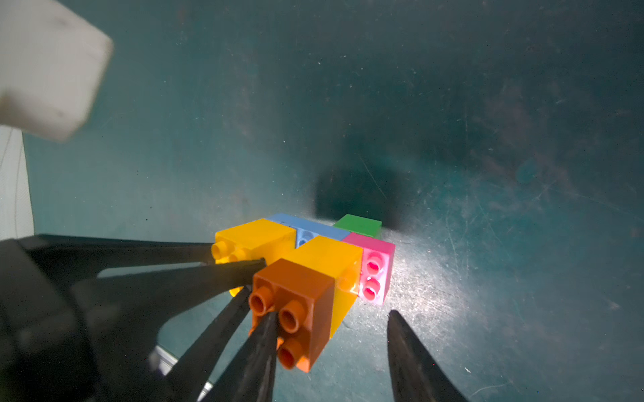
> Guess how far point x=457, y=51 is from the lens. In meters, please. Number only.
0.156
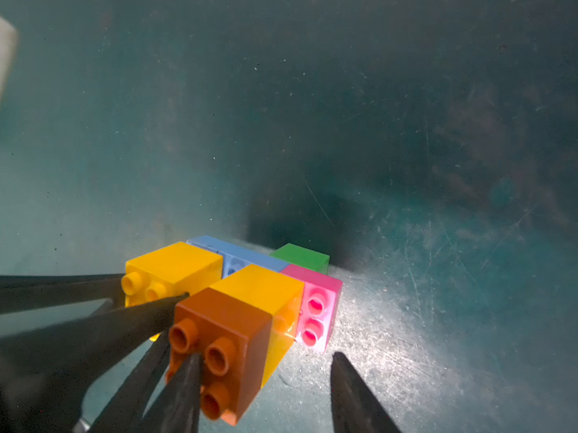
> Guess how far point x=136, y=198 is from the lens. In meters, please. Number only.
0.227
